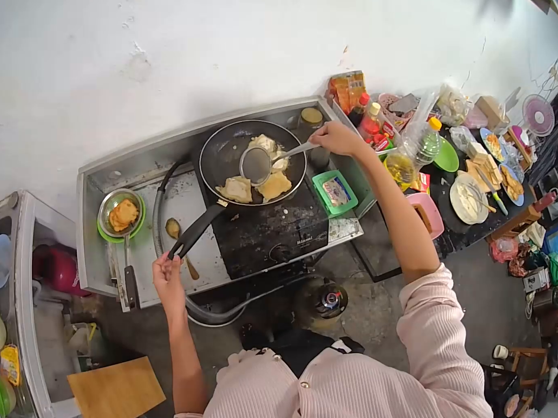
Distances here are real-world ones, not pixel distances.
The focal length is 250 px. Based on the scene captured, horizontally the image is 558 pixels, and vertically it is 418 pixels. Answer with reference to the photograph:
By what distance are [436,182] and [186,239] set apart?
33.56 inches

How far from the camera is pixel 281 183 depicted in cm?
59.9

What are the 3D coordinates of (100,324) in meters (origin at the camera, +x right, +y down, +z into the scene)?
(-1.017, 0.670, 1.055)

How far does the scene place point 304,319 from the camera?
1208 millimetres

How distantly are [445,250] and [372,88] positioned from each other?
595mm

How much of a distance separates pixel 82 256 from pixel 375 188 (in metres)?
0.646

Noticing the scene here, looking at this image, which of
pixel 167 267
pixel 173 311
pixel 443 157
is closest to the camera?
pixel 173 311

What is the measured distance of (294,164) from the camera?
23.82 inches

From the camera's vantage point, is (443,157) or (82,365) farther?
(82,365)

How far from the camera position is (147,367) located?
39.15 inches

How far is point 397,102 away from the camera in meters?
0.761

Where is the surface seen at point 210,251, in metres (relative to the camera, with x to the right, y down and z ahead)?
(-0.191, 0.120, 0.674)

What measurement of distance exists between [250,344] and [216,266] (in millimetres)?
766

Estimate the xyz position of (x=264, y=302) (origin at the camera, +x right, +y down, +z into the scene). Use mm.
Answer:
(-67, 478, 1209)

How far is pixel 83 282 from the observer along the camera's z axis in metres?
0.431

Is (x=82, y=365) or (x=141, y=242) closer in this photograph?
(x=141, y=242)

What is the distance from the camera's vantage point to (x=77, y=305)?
1.098 metres

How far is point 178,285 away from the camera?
38.4cm

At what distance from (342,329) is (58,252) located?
61.71 inches

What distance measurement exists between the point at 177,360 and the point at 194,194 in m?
0.516

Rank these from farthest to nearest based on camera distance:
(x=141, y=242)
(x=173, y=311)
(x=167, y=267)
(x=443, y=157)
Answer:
(x=443, y=157), (x=141, y=242), (x=167, y=267), (x=173, y=311)

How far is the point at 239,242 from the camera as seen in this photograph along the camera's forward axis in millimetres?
563

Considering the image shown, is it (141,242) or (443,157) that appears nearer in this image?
(141,242)
